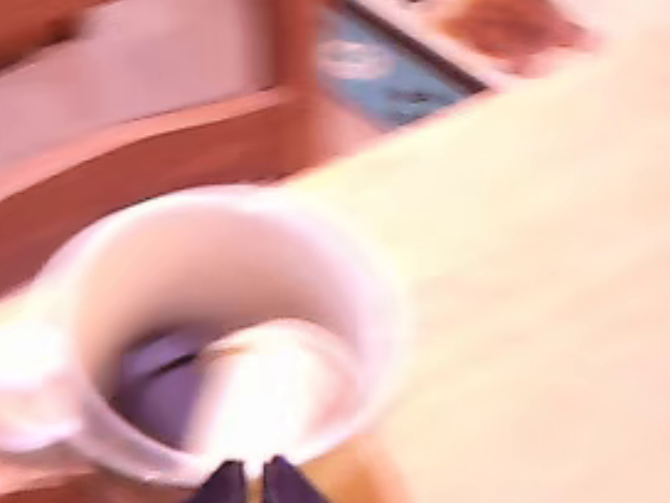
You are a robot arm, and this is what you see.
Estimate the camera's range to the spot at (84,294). 26.6 cm.
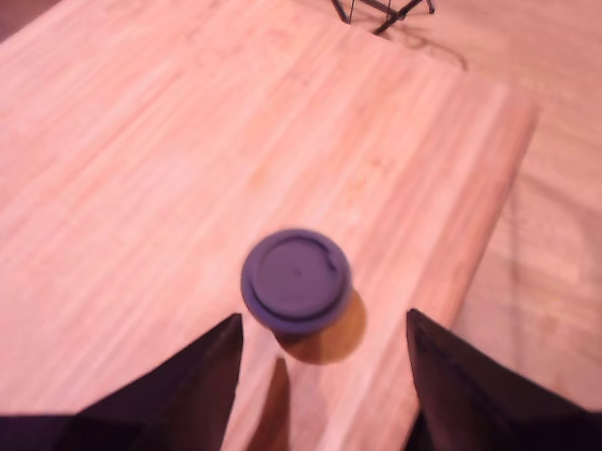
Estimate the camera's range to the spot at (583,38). 133.8 cm.
